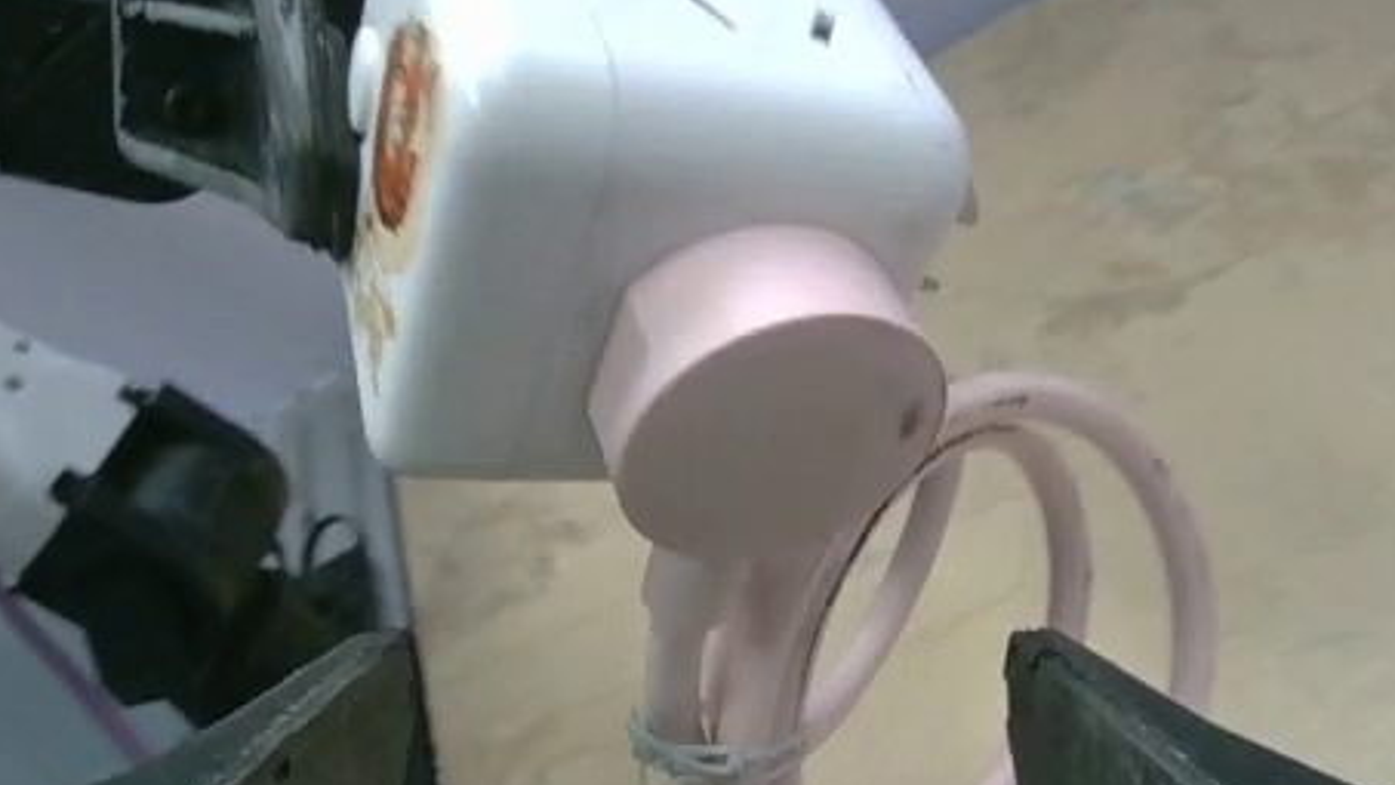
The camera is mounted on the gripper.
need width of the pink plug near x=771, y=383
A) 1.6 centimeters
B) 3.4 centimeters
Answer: B
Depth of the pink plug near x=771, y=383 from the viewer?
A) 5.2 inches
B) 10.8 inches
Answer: A
